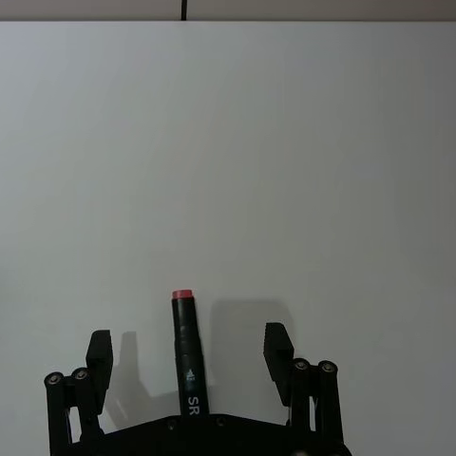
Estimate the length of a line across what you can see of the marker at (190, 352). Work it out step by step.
Actual size ≈ 1.6 cm
Opposite edges: (175, 354), (202, 351)
Apparent size = √((202 − 175)² + (354 − 351)²) = 27 px
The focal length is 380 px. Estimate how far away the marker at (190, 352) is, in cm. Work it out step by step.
Depth = focal length × actual size ÷ apparent size = 380 × 1.6 ÷ 27 = 22.5 cm
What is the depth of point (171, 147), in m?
0.285
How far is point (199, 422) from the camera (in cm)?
11.1
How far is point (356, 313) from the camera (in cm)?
24.6
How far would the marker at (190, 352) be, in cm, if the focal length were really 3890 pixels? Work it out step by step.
Depth = focal length × actual size ÷ apparent size = 3890 × 1.6 ÷ 27 = 230.5 cm
